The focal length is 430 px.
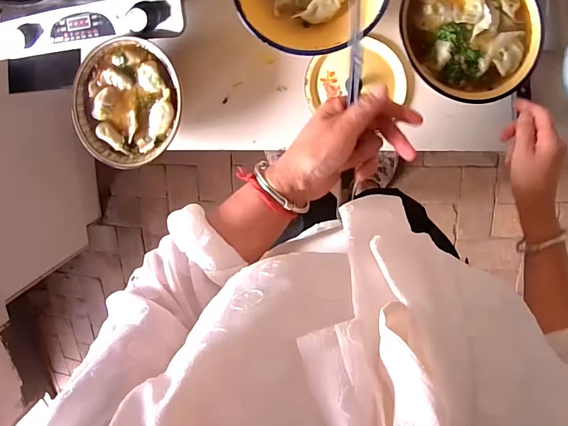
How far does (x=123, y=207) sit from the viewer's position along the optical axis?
152.9cm

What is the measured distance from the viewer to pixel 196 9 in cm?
55.6

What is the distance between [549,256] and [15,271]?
1.104 metres

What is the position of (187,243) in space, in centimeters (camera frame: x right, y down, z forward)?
(-8.7, 2.9, 38.2)

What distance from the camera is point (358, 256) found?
0.300 metres

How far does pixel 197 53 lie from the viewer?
57.2 cm

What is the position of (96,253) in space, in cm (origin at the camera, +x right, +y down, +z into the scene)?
(-76.9, 18.3, 165.2)

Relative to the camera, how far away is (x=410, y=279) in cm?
26.3

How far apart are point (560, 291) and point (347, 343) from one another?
306mm

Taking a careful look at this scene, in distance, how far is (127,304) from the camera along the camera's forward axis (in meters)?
0.355

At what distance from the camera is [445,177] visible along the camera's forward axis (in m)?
1.265

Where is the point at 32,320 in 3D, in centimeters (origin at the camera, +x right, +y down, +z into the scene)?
(-112.3, 51.2, 165.3)

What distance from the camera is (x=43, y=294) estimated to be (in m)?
1.728

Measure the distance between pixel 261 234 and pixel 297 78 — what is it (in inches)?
10.31

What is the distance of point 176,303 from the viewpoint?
37.5cm
